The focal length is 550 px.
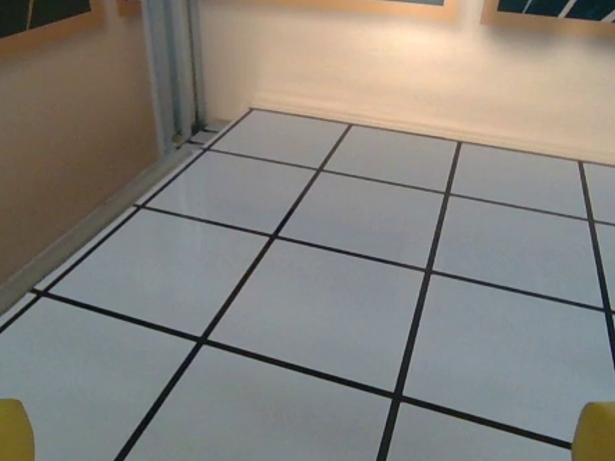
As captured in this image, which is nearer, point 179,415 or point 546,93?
point 179,415

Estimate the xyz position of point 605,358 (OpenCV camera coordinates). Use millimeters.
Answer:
(150, 64, 277)

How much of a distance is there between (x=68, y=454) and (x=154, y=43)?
0.374 metres

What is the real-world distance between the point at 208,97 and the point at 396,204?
25.1 centimetres

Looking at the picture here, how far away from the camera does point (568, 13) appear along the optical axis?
41.6cm

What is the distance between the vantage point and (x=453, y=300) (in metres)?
0.309

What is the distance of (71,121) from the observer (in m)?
0.407

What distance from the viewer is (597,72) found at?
0.430 m

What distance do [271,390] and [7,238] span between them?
22.1cm

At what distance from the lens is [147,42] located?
1.585ft

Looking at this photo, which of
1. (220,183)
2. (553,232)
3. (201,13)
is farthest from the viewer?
(201,13)

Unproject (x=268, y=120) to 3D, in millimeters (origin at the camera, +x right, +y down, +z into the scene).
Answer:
(-37, -103, 514)

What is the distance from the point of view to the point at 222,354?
10.60 inches

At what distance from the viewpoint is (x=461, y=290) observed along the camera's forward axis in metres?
0.317

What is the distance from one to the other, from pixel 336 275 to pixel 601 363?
14.4cm

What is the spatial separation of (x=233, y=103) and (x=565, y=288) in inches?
13.82

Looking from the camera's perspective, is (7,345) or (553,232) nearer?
(7,345)

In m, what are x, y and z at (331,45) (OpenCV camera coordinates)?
(0.021, -0.163, 0.483)

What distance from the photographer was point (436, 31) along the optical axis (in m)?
0.451

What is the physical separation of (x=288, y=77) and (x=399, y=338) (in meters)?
0.308

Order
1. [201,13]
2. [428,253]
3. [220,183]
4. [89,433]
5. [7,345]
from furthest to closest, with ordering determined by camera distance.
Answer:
[201,13] > [220,183] > [428,253] > [7,345] > [89,433]

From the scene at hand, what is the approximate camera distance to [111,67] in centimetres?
44.5

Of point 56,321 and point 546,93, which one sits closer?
point 56,321
